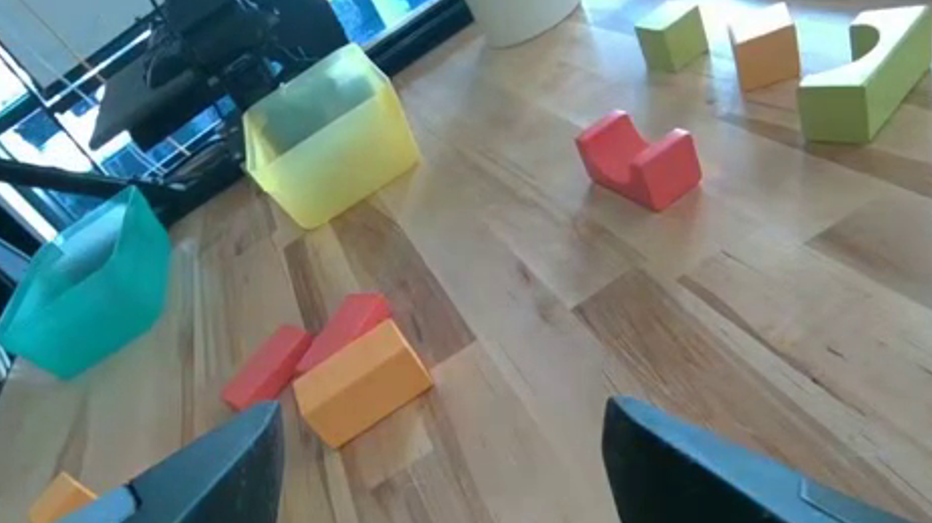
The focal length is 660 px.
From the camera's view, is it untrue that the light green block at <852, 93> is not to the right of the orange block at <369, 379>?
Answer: Yes.
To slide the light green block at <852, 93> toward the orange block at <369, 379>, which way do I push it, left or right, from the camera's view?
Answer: Left.
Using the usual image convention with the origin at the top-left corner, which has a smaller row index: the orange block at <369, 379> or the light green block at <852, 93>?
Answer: The light green block.
